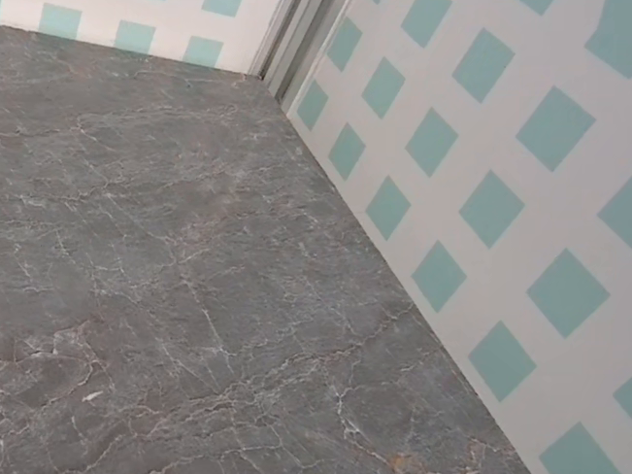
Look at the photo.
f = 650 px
What is the distance between the camera and the spot at column 557, row 404 in mm? A rough figure will do.
Answer: It's roughly 366 millimetres from the lens.
What is the distance between the camera and the spot at column 531, row 169 in mm? A rough figure will do.
Answer: It's roughly 389 millimetres from the lens.
What is the distance between the camera and the spot at column 629, row 175 in mm? A rough figure will do.
Answer: It's roughly 351 millimetres from the lens.
What is the distance between the camera and the spot at column 164, row 293 in mm? A rough figure will do.
Answer: It's roughly 291 millimetres from the lens.
What is the distance between the camera and the spot at column 297, row 473 in mm? A rough figure will do.
Answer: It's roughly 257 millimetres from the lens.
What is the distance between the camera and the spot at column 363, row 106 in mm? A rough figure will do.
Answer: It's roughly 482 millimetres from the lens.
distance camera the spot at column 157, row 140
Report lengths in mm. A rough figure will do.
Answer: About 386 millimetres.
